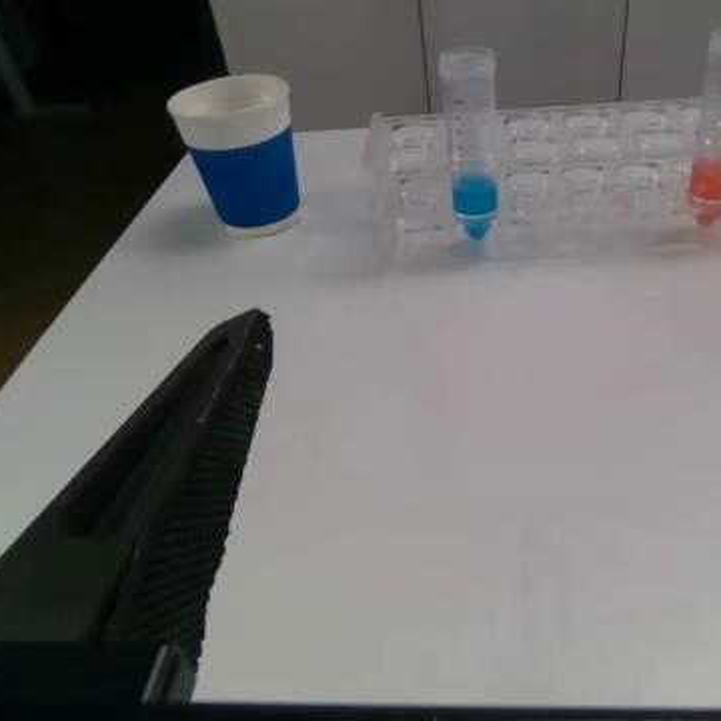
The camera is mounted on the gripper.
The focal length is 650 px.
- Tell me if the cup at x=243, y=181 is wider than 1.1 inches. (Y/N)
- Y
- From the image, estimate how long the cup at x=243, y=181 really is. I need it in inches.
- 4.2 inches
